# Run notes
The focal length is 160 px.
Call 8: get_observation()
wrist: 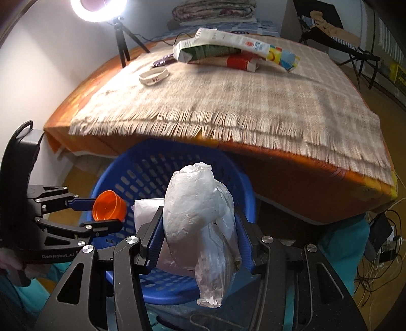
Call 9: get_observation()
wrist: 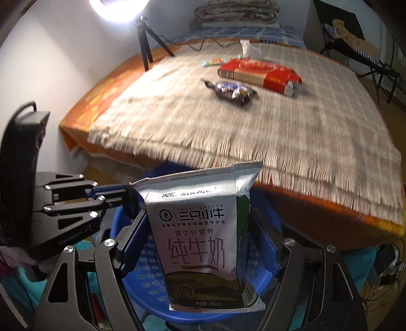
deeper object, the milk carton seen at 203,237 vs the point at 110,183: The point at 110,183
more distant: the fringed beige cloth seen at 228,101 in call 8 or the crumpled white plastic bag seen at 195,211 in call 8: The fringed beige cloth
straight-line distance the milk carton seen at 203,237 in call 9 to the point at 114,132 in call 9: 25.8 centimeters
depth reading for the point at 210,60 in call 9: 33.7 centimeters
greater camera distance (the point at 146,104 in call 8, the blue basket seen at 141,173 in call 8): The blue basket seen at 141,173 in call 8
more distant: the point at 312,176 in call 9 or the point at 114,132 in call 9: The point at 114,132 in call 9
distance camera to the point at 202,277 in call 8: 8.8 centimeters
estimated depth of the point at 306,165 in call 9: 14.7 centimeters
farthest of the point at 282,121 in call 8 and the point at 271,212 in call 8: The point at 271,212 in call 8
